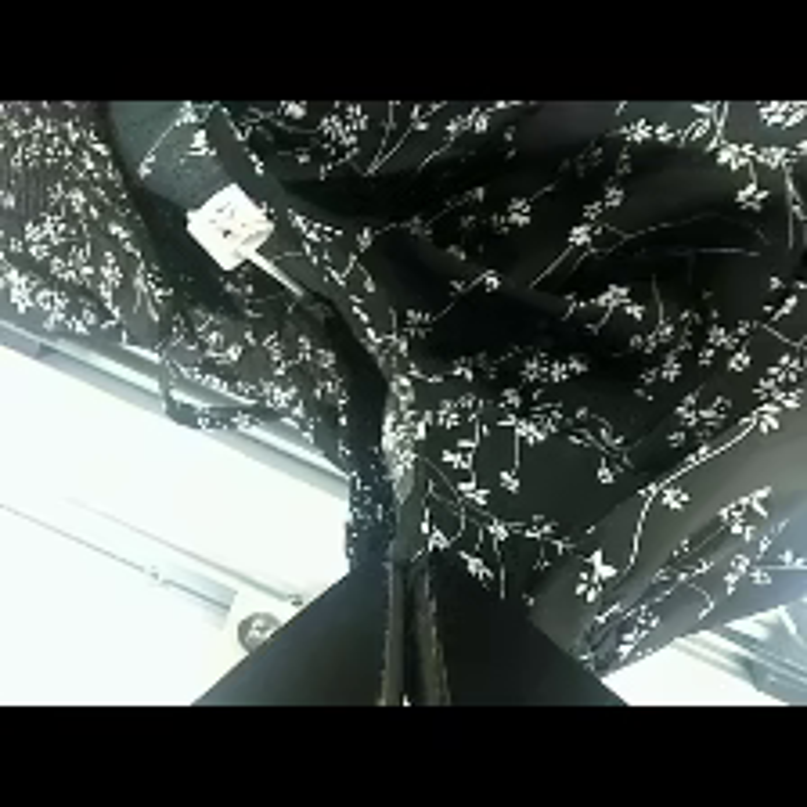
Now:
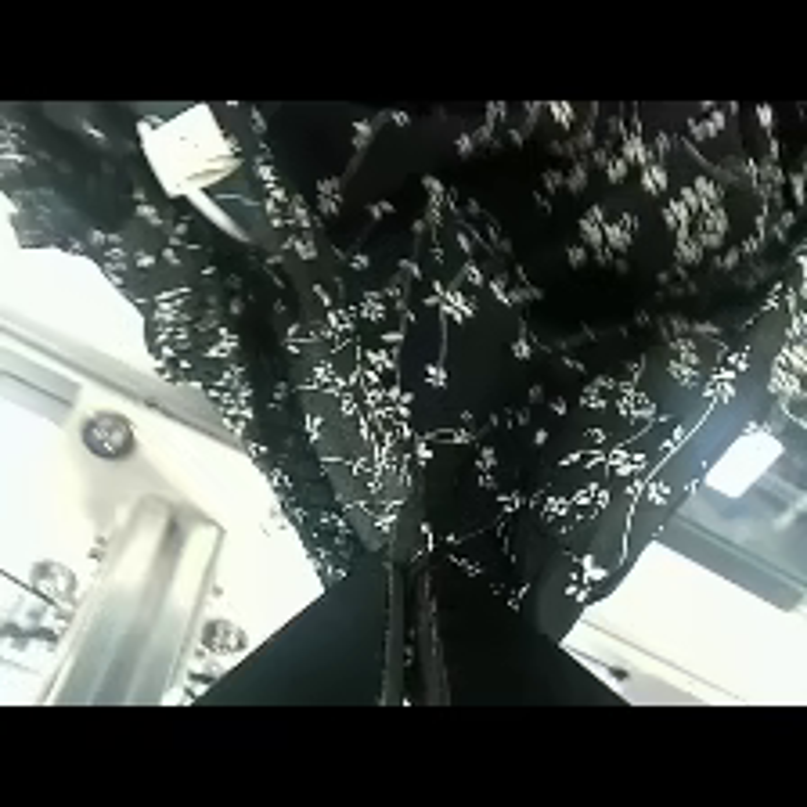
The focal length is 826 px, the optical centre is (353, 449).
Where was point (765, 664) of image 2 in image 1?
out of view
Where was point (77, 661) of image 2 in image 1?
out of view
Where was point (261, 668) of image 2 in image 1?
on the gripper
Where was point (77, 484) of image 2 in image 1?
hidden
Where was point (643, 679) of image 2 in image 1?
out of view
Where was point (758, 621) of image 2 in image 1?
out of view
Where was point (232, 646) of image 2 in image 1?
out of view
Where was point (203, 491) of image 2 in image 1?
hidden
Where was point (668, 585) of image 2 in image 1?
out of view
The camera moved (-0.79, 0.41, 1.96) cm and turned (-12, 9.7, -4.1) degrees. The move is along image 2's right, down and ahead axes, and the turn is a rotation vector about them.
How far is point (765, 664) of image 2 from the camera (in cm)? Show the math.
Match in image 1: out of view, so can't triangulate
Depth by eye ≈ 38.7 cm
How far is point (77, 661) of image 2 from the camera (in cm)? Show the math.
Match in image 1: out of view, so can't triangulate
Depth by eye ≈ 24.0 cm
